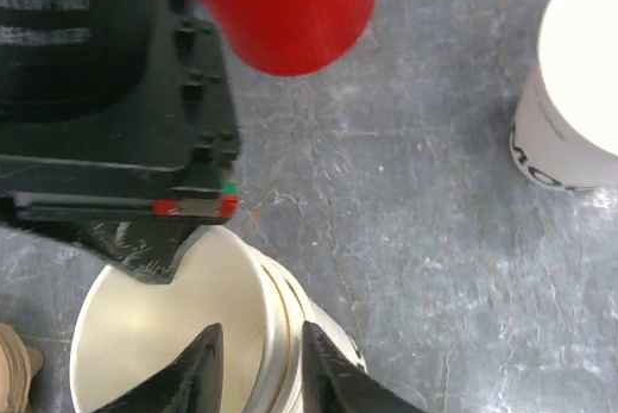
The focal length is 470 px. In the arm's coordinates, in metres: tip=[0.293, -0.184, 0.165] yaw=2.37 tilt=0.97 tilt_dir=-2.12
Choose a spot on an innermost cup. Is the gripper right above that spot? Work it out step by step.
Innermost cup: at (588, 42)
Going straight down, the gripper lands at: (261, 334)
Gap right in the image: about 0.113 m
Gap up in the image: about 0.109 m
Image right, in the arm's axes = (cos(yaw), sin(yaw)) = (cos(2.37), sin(2.37)) = (-0.717, 0.697)
Image up, in the arm's axes = (-sin(yaw), cos(yaw)) = (-0.697, -0.717)
Move = gap right * image right + gap up * image up = 0.113 * (-0.717, 0.697) + 0.109 * (-0.697, -0.717) = (-0.157, 0.001) m
New position = tip + move = (0.293, -0.184) + (-0.157, 0.001) = (0.136, -0.183) m
Distance to move = sqrt((-0.157)^2 + 0.001^2) = 0.157 m
Lined up (within 0.02 m)? 0.157 >= 0.02, so no
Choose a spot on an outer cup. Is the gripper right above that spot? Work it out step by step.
Outer cup: at (285, 31)
Going straight down, the gripper lands at: (261, 334)
Gap right in the image: about -0.020 m (measured in the arm's xy plane; from this camera angle, the point appears right of the landing spot)
Gap up in the image: about 0.165 m
Image right, in the arm's axes = (cos(yaw), sin(yaw)) = (cos(2.37), sin(2.37)) = (-0.717, 0.697)
Image up, in the arm's axes = (-sin(yaw), cos(yaw)) = (-0.697, -0.717)
Move = gap right * image right + gap up * image up = -0.020 * (-0.717, 0.697) + 0.165 * (-0.697, -0.717) = (-0.101, -0.132) m
New position = tip + move = (0.293, -0.184) + (-0.101, -0.132) = (0.192, -0.316) m
Distance to move = sqrt((-0.101)^2 + (-0.132)^2) = 0.166 m
Lined up (within 0.02 m)? 0.166 >= 0.02, so no
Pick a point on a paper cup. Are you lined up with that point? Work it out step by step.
Paper cup: at (575, 135)
Going straight down, the gripper lands at: (261, 334)
Gap right in the image: about 0.106 m
Gap up in the image: about 0.073 m
Image right, in the arm's axes = (cos(yaw), sin(yaw)) = (cos(2.37), sin(2.37)) = (-0.717, 0.697)
Image up, in the arm's axes = (-sin(yaw), cos(yaw)) = (-0.697, -0.717)
Move = gap right * image right + gap up * image up = 0.106 * (-0.717, 0.697) + 0.073 * (-0.697, -0.717) = (-0.127, 0.022) m
New position = tip + move = (0.293, -0.184) + (-0.127, 0.022) = (0.166, -0.162) m
Distance to move = sqrt((-0.127)^2 + 0.022^2) = 0.129 m
Lined up (within 0.02 m)? 0.129 >= 0.02, so no
